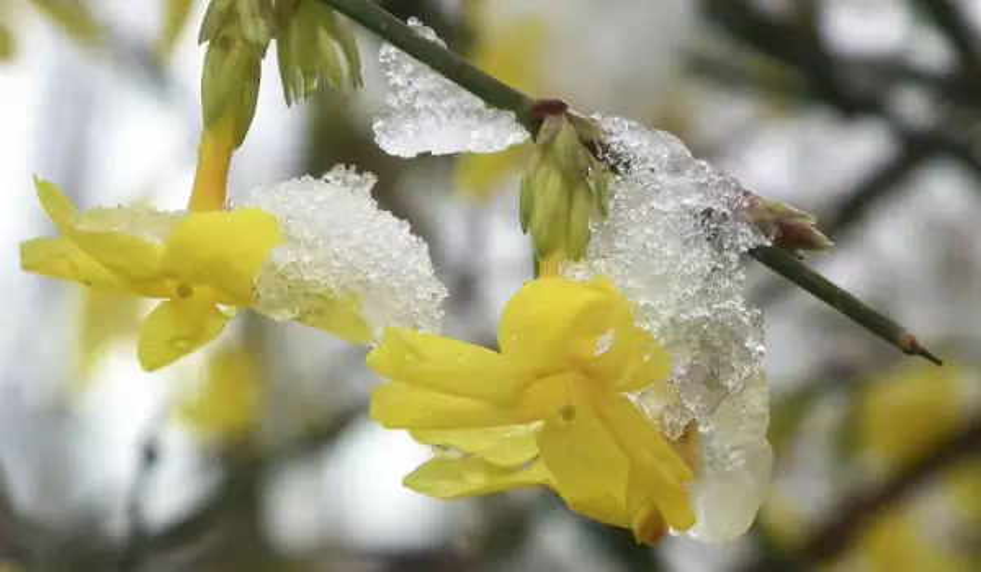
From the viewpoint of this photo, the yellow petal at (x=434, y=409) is 11 cm away.
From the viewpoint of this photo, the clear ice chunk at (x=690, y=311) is 11 cm away.
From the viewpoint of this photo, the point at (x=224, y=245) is 11 cm away.
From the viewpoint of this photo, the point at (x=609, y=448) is 10 cm away.
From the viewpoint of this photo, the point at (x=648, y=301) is 11 cm away.
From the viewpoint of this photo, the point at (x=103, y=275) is 11 cm away.
